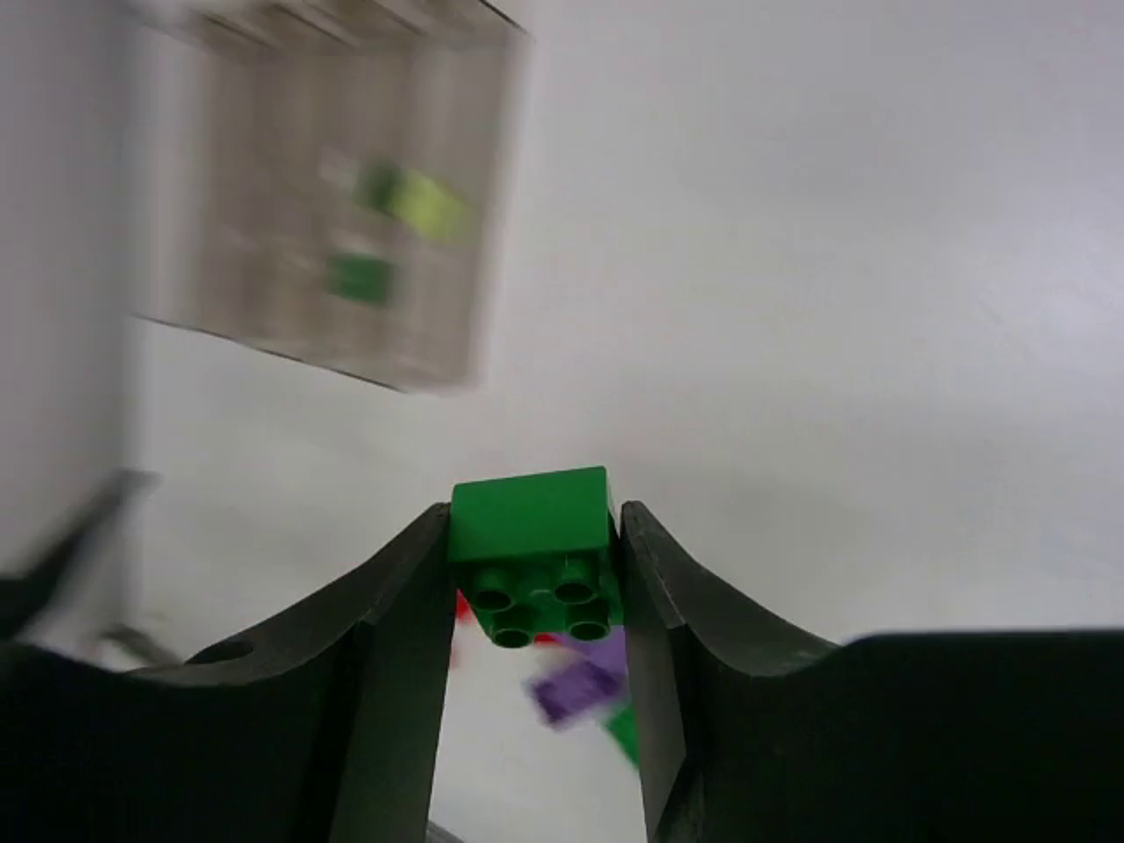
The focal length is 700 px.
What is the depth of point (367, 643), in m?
0.079
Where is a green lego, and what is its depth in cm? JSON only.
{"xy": [533, 540], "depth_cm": 13.0}
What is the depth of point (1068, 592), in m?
0.295
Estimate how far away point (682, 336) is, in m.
0.377
